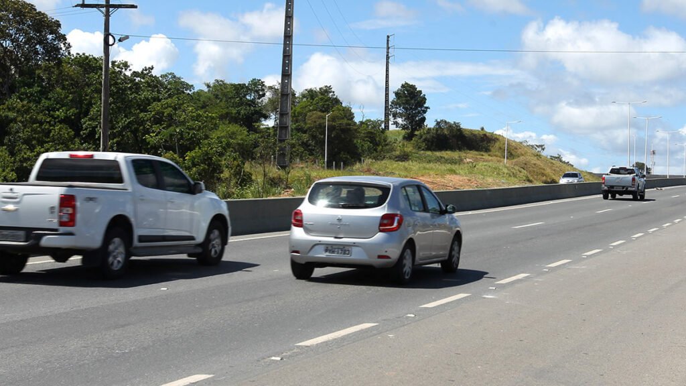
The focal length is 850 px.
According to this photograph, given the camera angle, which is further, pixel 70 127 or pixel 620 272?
pixel 70 127

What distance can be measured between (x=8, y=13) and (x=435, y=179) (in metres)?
32.0

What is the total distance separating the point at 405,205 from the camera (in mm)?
12078

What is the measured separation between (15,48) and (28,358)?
5873 centimetres

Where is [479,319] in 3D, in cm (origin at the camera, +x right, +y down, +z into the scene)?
(150, 139, 927)

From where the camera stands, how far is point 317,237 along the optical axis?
39.0 feet

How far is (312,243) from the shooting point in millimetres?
11883

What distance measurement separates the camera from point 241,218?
20.8 metres

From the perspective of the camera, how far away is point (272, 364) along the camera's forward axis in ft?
22.5

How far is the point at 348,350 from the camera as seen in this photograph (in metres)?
7.42

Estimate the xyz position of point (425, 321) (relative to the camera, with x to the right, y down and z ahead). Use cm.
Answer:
(88, 138, 909)

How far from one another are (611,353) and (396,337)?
1974 millimetres

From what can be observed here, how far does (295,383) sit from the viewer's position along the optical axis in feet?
20.3

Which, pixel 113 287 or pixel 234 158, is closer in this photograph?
pixel 113 287

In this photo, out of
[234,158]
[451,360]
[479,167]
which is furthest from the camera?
[479,167]

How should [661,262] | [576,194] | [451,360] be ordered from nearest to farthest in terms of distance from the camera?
[451,360]
[661,262]
[576,194]

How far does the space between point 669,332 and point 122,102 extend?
5240cm

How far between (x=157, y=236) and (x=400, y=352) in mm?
6184

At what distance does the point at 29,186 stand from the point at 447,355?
659 cm

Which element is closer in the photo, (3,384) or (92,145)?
(3,384)

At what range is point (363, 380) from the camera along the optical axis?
6.34 metres

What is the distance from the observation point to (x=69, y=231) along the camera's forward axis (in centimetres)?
1109

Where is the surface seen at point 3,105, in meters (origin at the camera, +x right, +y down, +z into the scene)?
(-22.20, -5.72, 55.31)
